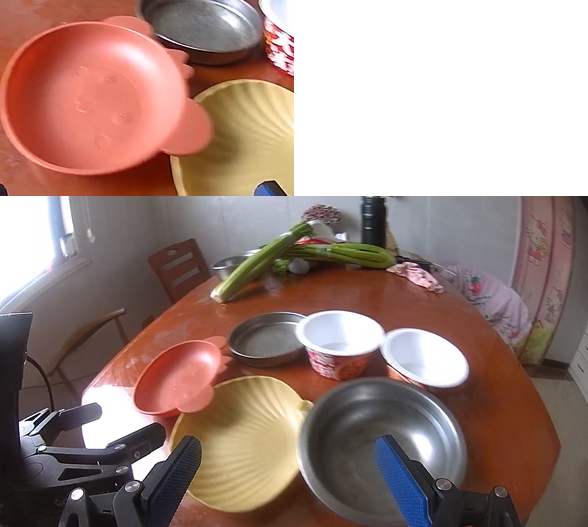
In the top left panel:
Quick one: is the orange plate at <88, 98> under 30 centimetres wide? Yes.
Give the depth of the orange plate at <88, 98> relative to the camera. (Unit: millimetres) Roughly 236 millimetres.
